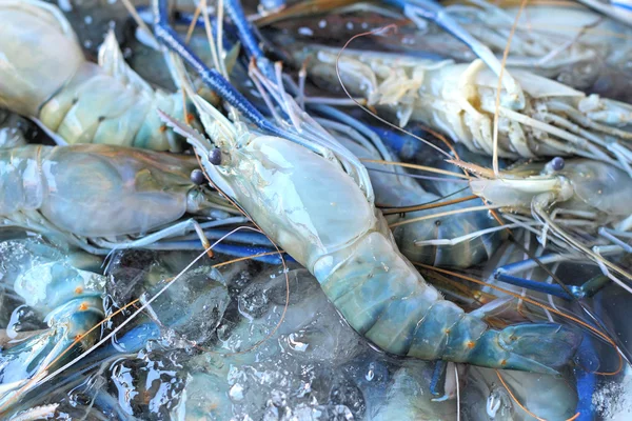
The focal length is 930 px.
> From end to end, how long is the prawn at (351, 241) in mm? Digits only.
210
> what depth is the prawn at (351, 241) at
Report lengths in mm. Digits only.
369
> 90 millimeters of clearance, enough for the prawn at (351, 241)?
Yes
